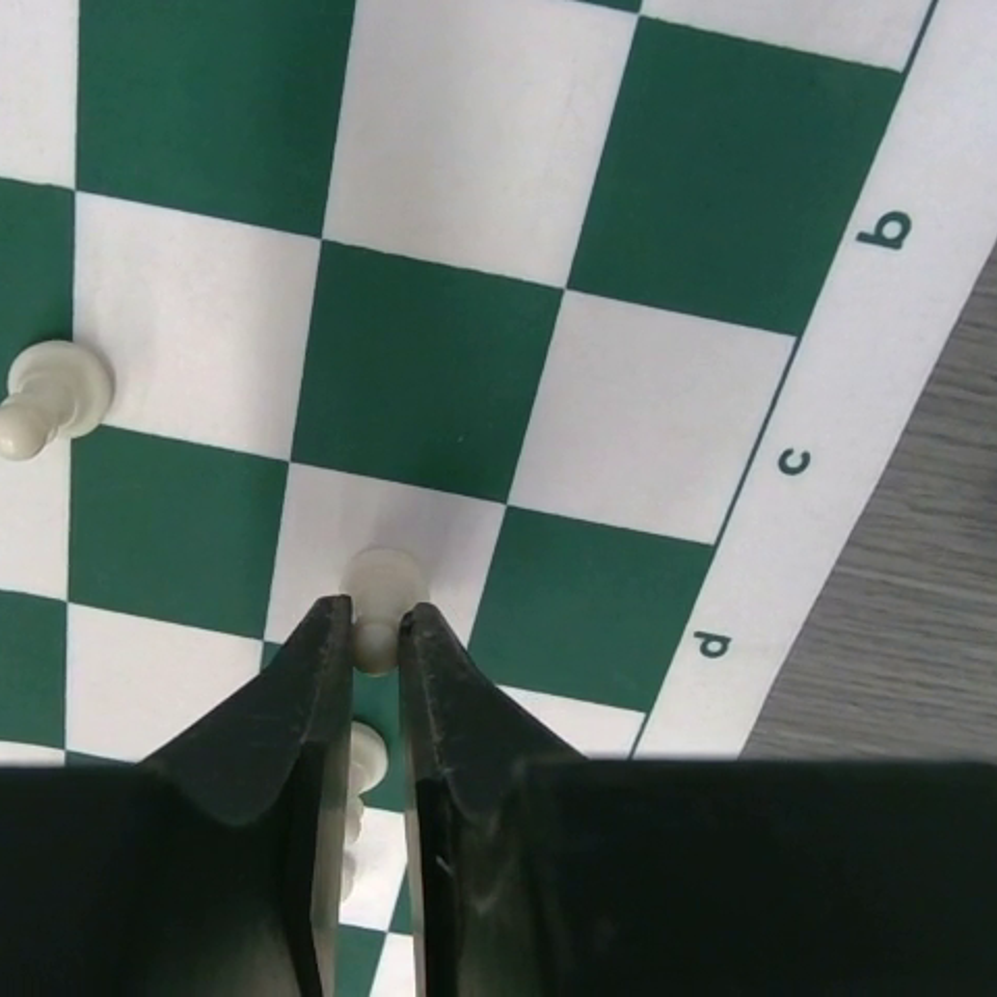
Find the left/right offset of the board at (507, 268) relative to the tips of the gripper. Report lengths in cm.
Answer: right 2.1
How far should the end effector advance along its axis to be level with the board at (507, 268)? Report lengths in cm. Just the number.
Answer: 3.1
